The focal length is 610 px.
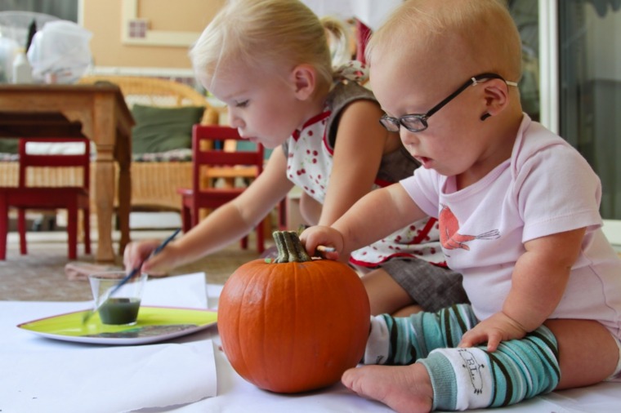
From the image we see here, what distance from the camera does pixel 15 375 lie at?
72 centimetres

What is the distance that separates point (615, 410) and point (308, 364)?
311mm

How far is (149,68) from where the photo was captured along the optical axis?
5090mm

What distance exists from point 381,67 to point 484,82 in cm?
12

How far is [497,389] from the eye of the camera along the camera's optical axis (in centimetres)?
61

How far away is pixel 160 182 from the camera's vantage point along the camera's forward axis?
3691 mm

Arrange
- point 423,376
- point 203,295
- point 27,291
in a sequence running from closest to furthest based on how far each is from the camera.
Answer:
point 423,376, point 203,295, point 27,291

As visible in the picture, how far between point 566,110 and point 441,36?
164cm

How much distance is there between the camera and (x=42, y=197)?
249 centimetres

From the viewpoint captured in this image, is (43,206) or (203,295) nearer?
(203,295)

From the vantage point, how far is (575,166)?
25.5 inches

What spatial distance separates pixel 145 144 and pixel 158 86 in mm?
746

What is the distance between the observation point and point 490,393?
0.61m

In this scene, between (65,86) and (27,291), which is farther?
(65,86)

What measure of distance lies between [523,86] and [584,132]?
45cm

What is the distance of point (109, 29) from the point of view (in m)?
5.08

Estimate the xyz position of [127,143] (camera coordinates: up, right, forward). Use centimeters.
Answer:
(30, -86, 291)

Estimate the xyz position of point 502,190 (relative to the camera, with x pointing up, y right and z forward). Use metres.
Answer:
(0.02, 0.22, 0.70)

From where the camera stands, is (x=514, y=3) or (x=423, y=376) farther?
(x=514, y=3)

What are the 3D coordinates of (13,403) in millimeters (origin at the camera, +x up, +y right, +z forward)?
(-202, -304, 629)

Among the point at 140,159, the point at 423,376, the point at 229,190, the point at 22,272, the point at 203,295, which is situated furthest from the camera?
the point at 140,159

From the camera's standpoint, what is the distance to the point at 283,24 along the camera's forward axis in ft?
3.35

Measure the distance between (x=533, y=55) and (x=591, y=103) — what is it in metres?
0.40
